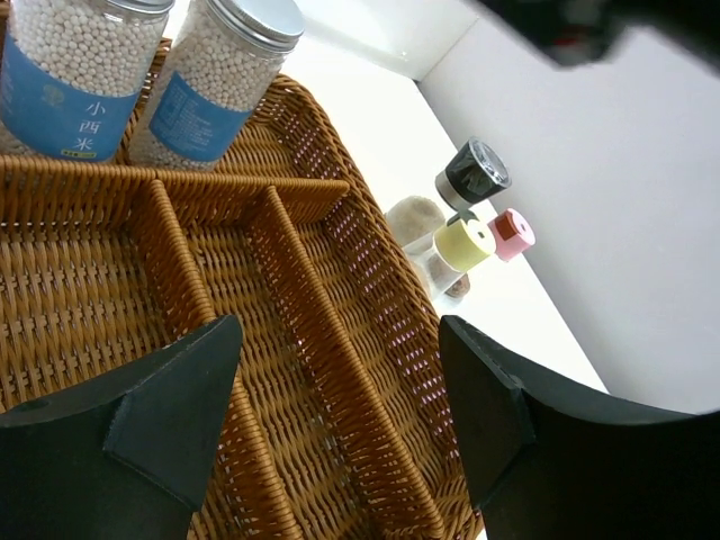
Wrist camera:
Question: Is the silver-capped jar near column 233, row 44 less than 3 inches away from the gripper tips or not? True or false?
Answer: false

